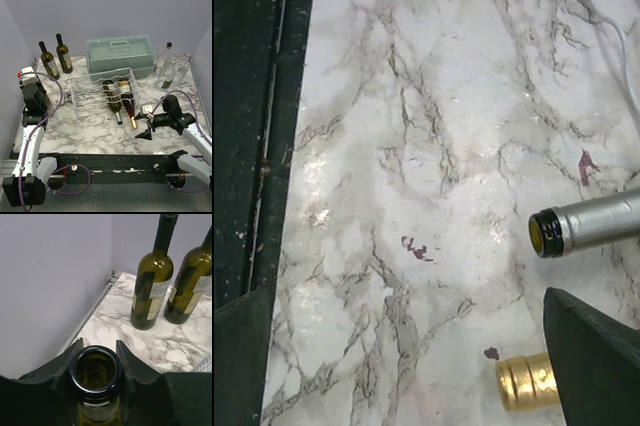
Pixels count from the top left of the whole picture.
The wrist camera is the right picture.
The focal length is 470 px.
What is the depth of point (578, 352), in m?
0.12
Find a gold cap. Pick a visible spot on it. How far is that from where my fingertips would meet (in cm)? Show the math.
Where the fingertips would meet: at (404, 302), depth ≈ 14.9 cm
Gold cap: at (527, 381), depth ≈ 24.7 cm
Ahead = object depth − fingertip depth = 24.7 − 14.9 = 9.8 cm
Right of the fingertips ≈ 6.1 cm
Down from the fingertips ≈ 5.5 cm
Total distance = √(ahead² + right² + down²) = √(9.8² + 6.1² + 5.5²) = 12.8 cm
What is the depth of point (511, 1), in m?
0.37
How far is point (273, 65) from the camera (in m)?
0.36
